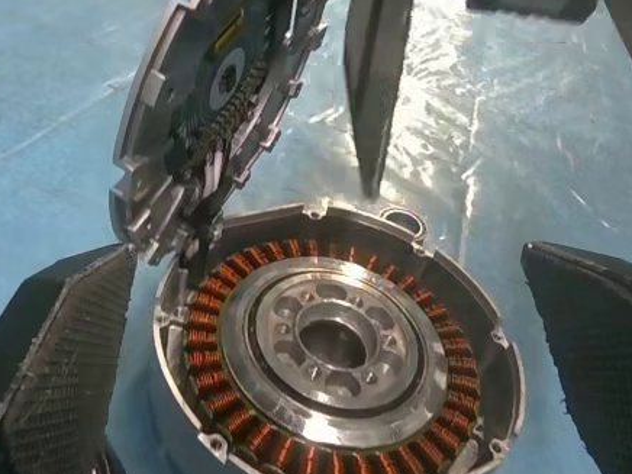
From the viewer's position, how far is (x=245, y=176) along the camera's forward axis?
0.166m

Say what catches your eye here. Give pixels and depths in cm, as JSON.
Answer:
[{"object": "lid", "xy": [228, 60], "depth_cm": 12.6}, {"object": "motor housing", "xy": [337, 395], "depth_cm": 14.1}]

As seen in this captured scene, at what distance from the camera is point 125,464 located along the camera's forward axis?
5.49 inches

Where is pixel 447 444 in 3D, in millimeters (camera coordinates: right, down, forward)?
(30, 48, 138)

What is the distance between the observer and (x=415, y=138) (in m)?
0.302

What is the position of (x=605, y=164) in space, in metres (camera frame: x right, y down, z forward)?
(0.166, -0.042, 0.341)

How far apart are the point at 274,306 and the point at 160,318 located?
0.102ft

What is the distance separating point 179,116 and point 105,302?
46mm

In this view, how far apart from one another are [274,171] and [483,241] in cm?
9.4

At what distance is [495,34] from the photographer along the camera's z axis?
46.6 centimetres

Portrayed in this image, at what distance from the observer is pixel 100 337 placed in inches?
3.23

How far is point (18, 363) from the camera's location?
0.060 metres

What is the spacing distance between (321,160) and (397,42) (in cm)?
13.0

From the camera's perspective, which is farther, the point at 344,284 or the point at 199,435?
the point at 344,284

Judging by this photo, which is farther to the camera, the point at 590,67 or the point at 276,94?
the point at 590,67

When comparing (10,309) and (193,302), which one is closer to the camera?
(10,309)

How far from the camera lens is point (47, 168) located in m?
0.211

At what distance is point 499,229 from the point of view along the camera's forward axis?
0.262m
